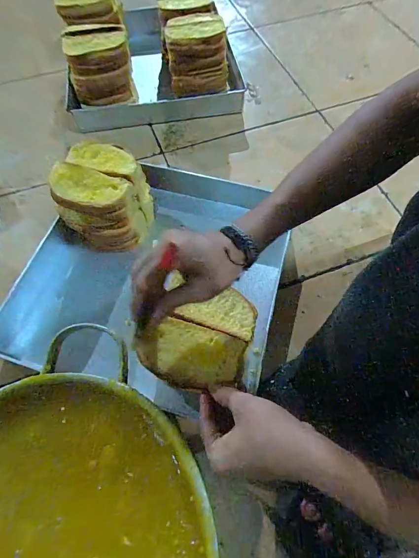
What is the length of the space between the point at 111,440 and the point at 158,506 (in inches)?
2.87

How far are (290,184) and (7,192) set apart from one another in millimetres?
629

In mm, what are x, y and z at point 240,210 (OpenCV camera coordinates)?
(63, -137, 637)

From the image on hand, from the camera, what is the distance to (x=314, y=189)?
1.119 ft

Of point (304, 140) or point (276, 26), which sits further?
point (276, 26)

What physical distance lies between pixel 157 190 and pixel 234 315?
0.375 m

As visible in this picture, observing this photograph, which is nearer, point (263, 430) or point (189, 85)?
point (263, 430)

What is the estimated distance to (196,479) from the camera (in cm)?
29.2

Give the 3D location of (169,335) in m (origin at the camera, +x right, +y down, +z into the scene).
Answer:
(-0.049, 0.069, 0.389)

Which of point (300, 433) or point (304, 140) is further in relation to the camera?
point (304, 140)

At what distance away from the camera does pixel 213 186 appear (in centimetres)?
66.6

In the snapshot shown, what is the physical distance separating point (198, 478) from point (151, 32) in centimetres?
111.8

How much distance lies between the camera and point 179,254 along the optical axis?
11.84 inches

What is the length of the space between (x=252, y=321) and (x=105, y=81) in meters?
0.676

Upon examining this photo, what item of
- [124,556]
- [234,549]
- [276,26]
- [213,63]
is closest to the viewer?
[124,556]

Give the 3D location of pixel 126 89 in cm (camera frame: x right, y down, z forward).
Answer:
(-19.9, -45.6, 76.2)

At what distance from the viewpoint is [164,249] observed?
11.80 inches

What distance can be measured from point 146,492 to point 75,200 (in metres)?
0.403

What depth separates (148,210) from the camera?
59.0 cm

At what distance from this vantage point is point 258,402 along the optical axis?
29.9 centimetres

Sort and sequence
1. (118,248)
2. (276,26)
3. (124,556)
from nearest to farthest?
(124,556)
(118,248)
(276,26)

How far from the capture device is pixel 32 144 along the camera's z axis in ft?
2.453

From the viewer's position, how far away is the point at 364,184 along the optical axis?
0.346 meters
